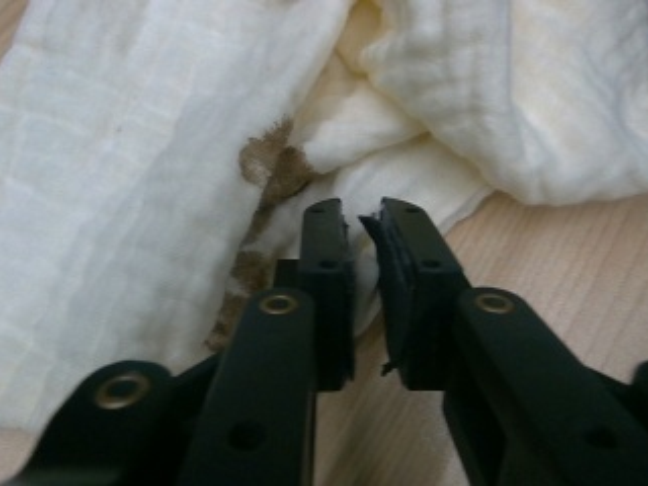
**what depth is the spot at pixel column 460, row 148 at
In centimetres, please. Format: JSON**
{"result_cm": 9.6}

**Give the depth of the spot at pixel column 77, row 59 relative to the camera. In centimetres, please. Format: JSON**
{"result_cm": 14.1}

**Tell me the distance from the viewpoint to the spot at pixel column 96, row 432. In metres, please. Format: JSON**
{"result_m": 0.053}

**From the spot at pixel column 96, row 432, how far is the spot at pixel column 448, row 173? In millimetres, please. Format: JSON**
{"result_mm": 90}

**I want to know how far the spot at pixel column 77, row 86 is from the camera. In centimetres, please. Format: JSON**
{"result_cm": 13.7}

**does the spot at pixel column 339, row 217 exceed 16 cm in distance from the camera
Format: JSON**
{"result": false}

